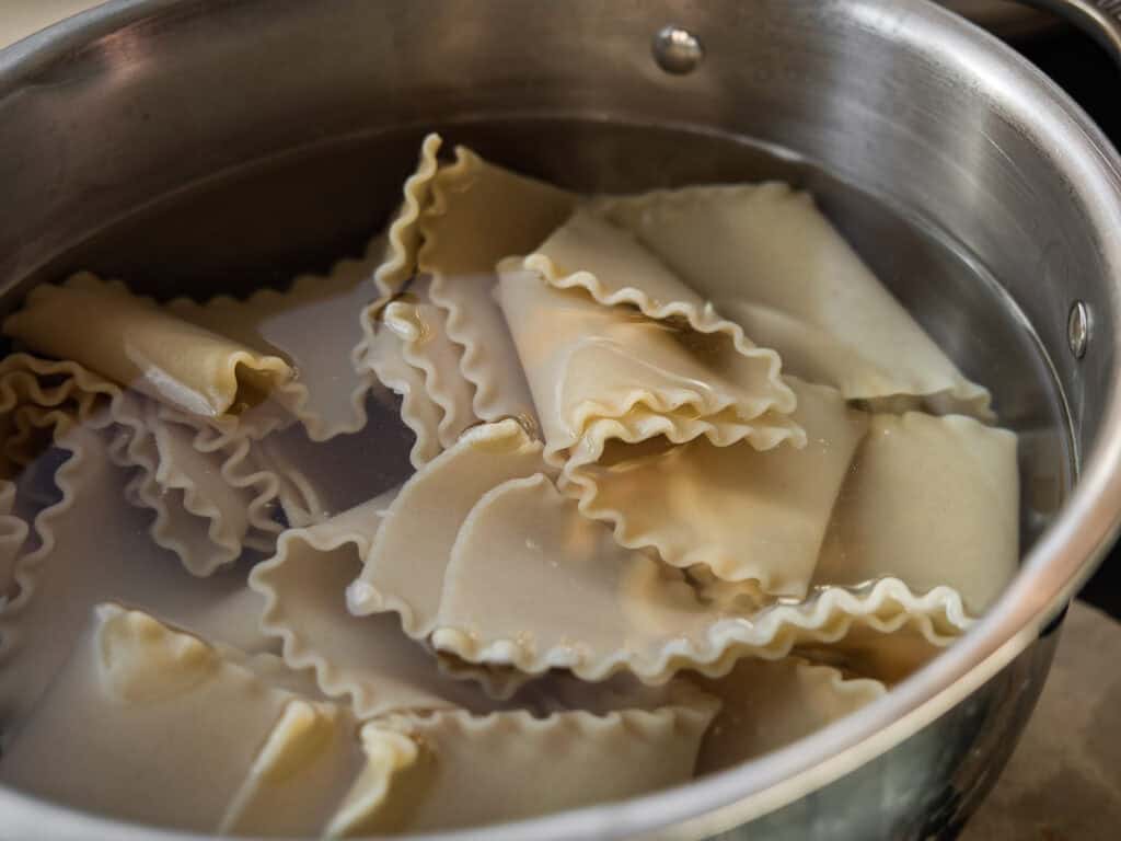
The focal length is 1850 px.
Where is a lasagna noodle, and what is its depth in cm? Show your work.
Location: (628, 600)
Opposite edges: (446, 577), (961, 632)
Size in pixels = sqrt((961 - 446)^2 + (632 - 577)^2) = 518 px
Physical size: about 11.0 cm
Distance from the camera = focal length * physical size / size in pixels = 1850 * 11.0 / 518 = 39.3 cm
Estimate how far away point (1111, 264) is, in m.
0.377
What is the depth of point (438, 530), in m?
0.407
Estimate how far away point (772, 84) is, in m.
0.479
